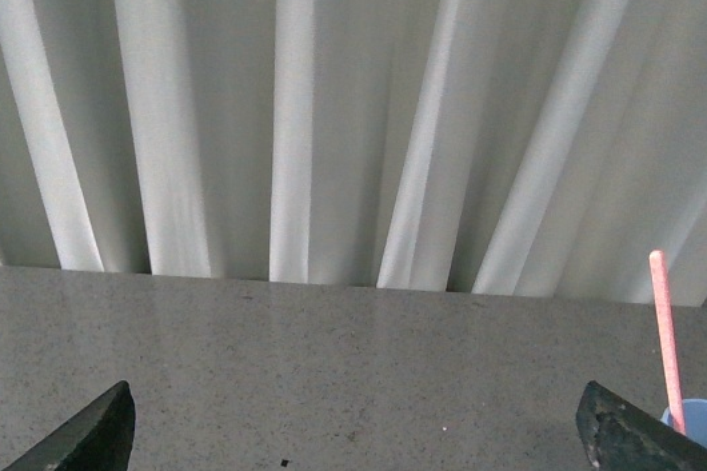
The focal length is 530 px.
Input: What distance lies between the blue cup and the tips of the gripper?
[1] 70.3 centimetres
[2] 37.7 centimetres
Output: [2]
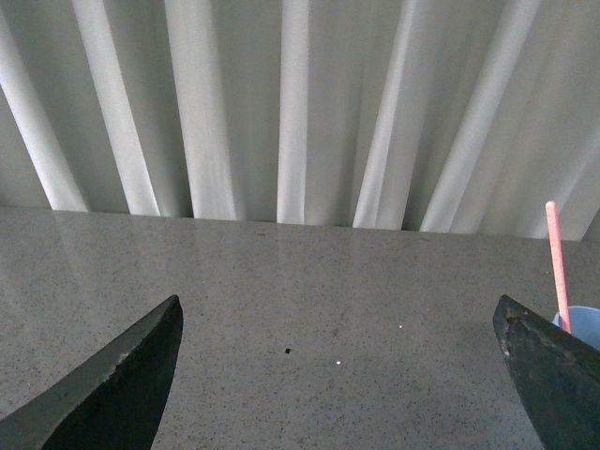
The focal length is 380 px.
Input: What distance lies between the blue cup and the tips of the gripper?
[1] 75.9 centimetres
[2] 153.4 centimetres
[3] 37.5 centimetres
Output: [3]
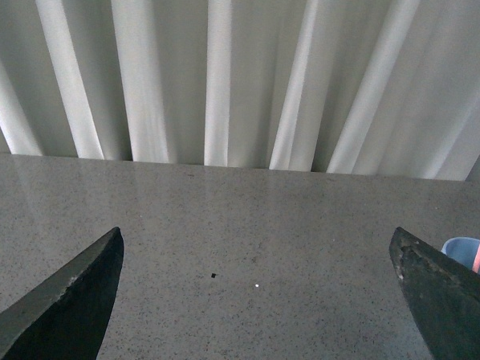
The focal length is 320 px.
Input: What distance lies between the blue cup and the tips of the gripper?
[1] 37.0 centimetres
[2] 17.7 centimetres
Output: [1]
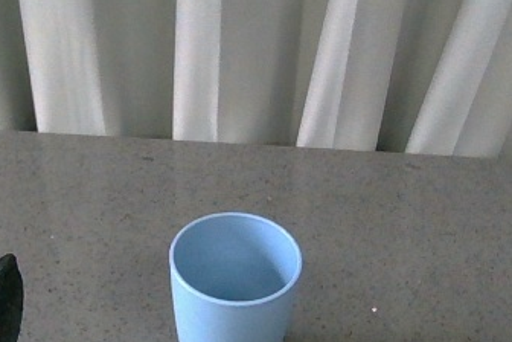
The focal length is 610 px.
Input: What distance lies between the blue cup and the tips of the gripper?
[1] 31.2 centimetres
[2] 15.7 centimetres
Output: [1]
